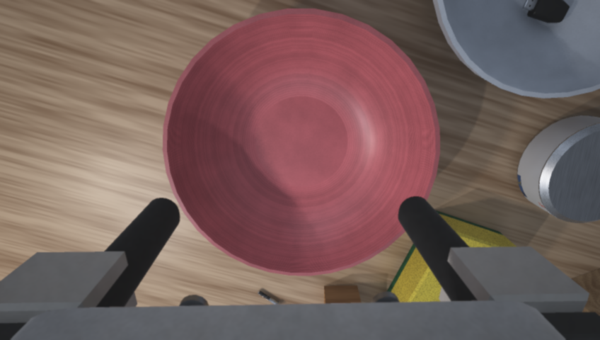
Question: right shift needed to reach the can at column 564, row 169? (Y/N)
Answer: Y.

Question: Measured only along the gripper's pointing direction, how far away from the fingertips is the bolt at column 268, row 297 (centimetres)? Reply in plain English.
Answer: Depth-wise, along the approach, the bolt at column 268, row 297 lies in front of the fingers by 14.7 cm.

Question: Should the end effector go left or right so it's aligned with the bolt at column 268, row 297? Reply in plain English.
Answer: In this image, the bolt at column 268, row 297 sits on the gripper's left.

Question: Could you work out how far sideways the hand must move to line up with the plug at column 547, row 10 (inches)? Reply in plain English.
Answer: Centering the tool tip on the plug at column 547, row 10 calls for a sideways translation of 7.2 in to the right.

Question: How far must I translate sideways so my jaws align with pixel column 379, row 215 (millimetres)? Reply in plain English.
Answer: The TCP must translate sideways to align with pixel column 379, row 215, by 72 mm to the right.

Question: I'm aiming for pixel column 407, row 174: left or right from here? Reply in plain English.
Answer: To center on pixel column 407, row 174, the arm must translate right.

